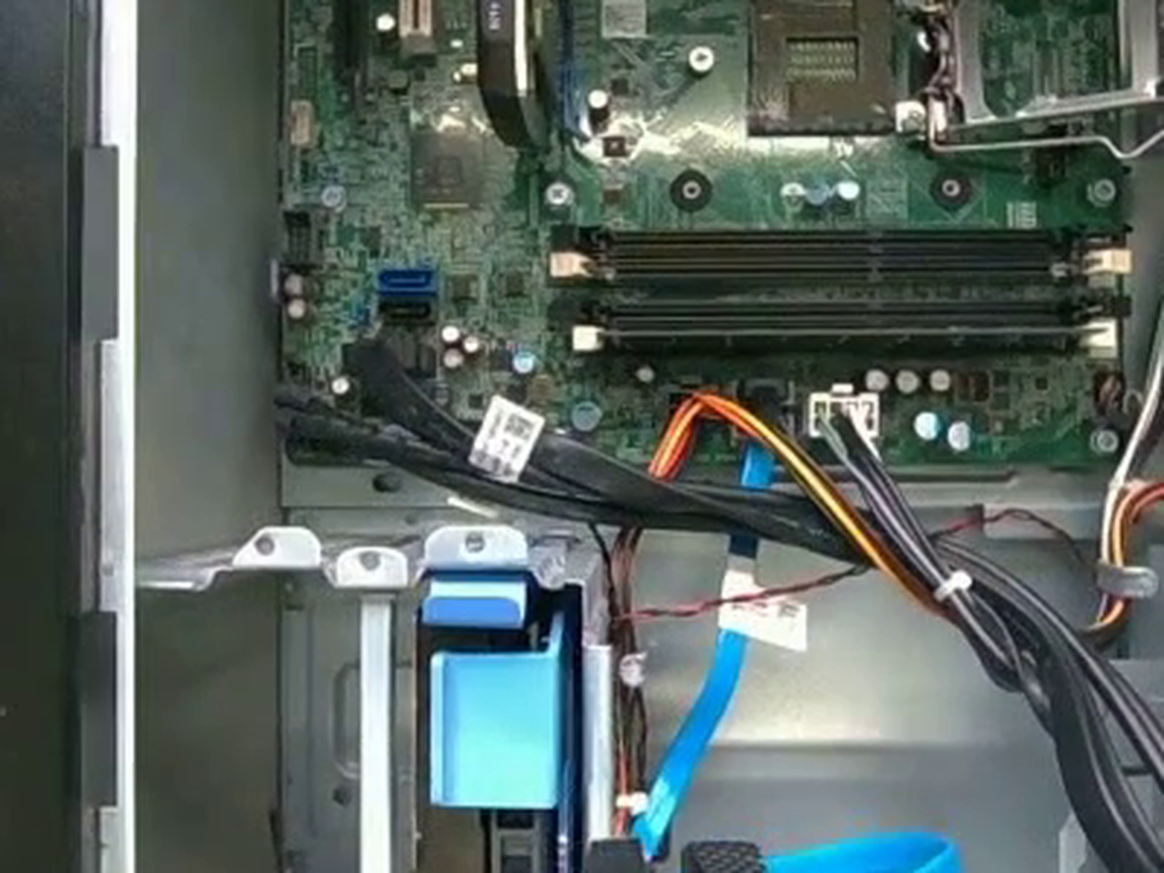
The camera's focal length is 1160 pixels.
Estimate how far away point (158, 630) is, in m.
0.259
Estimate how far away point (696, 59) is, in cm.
33.5
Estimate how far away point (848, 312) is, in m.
0.324
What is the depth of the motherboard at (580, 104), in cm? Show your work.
Real size ≈ 21.9 cm
Opposite edges: (286, 104), (1057, 104)
Apparent size = 1057 - 286 = 771 px
Depth = focal length · real size / apparent size = 1160 · 21.9 / 771 = 32.9 cm
